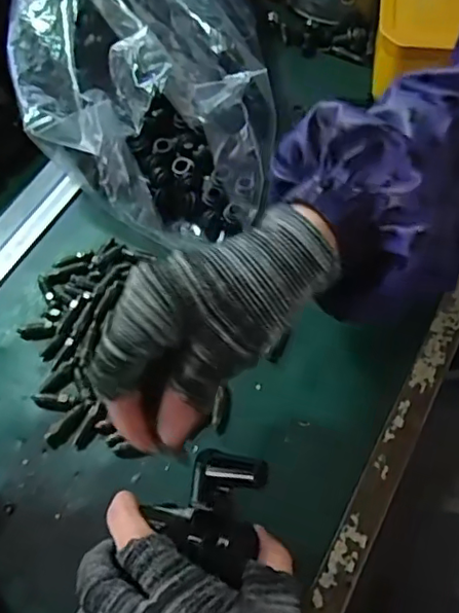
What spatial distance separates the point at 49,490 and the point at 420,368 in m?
0.231

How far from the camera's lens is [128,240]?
0.424 m

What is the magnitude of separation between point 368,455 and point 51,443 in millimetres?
186

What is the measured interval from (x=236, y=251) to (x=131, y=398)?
0.075m

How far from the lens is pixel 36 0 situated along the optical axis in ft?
1.489

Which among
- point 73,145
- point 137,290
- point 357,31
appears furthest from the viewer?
point 357,31

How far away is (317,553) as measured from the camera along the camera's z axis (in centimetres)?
32.0

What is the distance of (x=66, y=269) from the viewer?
41.3 centimetres

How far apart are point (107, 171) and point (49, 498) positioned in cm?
20.6

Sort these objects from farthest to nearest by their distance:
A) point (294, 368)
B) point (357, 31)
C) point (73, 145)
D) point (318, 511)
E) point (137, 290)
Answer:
1. point (357, 31)
2. point (73, 145)
3. point (294, 368)
4. point (318, 511)
5. point (137, 290)

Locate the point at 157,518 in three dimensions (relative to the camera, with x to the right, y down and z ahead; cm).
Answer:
(-3.3, 9.9, 28.1)

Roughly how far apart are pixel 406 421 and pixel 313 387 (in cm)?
5.8

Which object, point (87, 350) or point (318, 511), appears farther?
point (87, 350)

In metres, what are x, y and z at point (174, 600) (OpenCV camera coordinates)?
(-0.022, 0.119, 0.245)

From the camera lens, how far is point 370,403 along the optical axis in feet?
1.154

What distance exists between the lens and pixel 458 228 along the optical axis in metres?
0.283

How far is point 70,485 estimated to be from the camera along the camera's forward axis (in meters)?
0.348

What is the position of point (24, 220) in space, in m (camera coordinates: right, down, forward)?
(-0.145, -0.061, 0.430)

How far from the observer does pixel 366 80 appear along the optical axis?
480 millimetres

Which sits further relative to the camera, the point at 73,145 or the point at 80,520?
the point at 73,145

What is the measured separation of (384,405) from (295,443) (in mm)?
57

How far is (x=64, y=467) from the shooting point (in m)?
0.353

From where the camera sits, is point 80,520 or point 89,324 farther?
point 89,324
